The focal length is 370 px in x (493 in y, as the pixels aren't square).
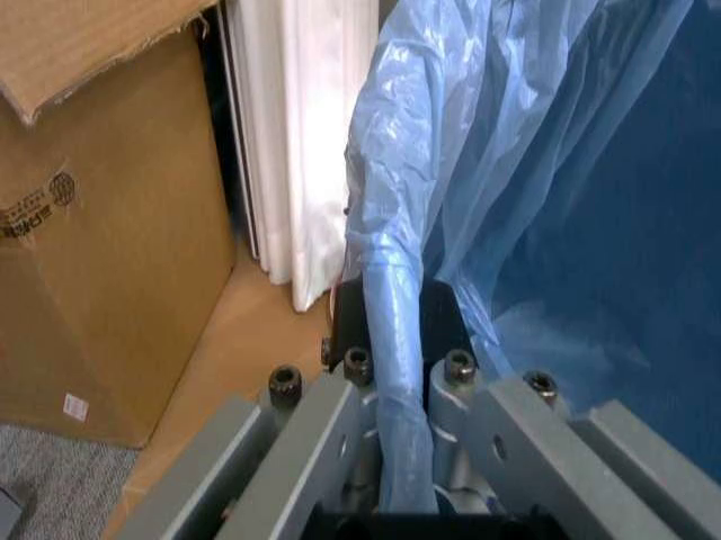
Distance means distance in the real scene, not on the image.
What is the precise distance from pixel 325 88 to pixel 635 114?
434mm

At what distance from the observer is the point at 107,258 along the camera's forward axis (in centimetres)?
43.7

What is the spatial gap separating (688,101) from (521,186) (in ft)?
0.251

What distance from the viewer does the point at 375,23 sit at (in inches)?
20.62

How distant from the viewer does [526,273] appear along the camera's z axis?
0.254 meters

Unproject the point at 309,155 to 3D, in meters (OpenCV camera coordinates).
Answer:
(-0.078, -0.136, 0.574)

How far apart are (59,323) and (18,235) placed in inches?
3.65

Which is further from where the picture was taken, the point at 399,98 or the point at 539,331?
the point at 539,331

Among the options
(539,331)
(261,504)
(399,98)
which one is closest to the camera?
(261,504)

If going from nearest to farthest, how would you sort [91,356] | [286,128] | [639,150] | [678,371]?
1. [639,150]
2. [678,371]
3. [91,356]
4. [286,128]

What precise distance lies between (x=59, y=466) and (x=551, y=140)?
0.688 metres

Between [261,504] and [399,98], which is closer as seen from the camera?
[261,504]

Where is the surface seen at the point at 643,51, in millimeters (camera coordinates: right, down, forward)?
(129, -75, 165)

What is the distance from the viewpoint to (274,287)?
72.8 cm

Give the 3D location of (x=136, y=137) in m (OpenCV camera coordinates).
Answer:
(-0.279, -0.126, 0.455)

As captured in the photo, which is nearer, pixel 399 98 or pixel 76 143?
pixel 399 98

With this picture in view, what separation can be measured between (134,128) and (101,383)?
0.794 feet

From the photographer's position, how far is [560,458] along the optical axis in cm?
6.4

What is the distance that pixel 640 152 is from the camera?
0.191 meters

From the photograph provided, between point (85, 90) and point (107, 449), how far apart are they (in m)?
0.389

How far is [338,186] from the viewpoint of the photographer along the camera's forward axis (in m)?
0.626

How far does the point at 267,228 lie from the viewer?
66.4 centimetres

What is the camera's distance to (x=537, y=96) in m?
0.163
